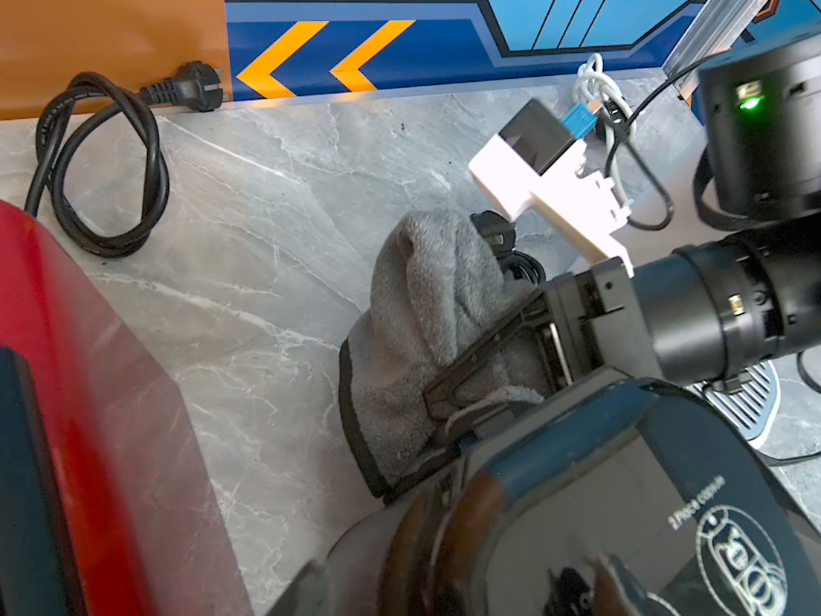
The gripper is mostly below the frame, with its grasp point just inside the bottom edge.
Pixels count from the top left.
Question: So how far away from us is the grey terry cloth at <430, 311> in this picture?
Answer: ~22.9 centimeters

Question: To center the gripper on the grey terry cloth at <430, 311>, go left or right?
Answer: Left

